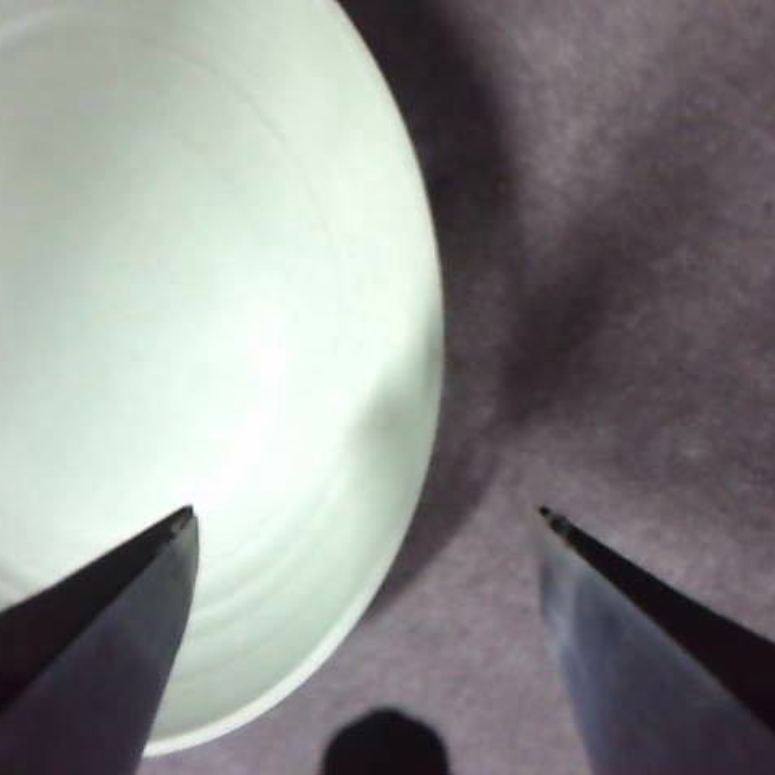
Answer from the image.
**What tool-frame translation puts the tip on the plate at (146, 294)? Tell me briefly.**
5.6 cm to the left, 2.9 cm up and 5.8 cm forward.

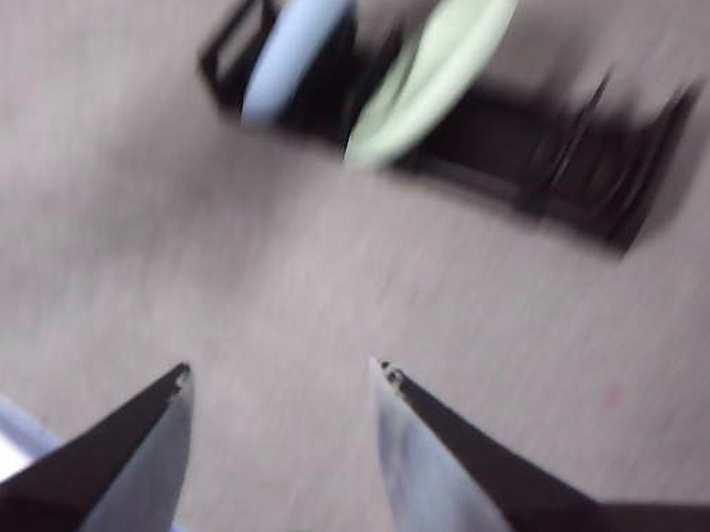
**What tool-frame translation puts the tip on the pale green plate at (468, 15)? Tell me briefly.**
13.1 cm to the right, 7.1 cm up and 38.2 cm forward.

